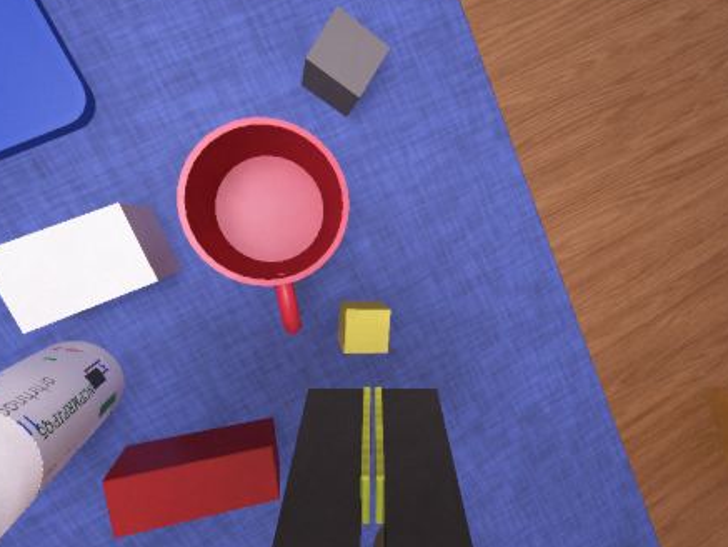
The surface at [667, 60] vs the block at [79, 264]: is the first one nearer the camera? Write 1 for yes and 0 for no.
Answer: 0
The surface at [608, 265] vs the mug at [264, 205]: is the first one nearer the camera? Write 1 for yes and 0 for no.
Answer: 0
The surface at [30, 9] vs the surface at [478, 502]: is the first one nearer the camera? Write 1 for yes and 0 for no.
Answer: 1
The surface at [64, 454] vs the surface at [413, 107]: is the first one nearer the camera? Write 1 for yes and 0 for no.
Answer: 1
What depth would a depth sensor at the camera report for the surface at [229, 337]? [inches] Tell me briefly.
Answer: The z-distance from the camera to the surface at [229, 337] is 11.9 in.
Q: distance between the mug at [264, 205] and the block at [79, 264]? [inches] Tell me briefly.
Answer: Measured point to point, the mug at [264, 205] and the block at [79, 264] are 4.5 in apart.
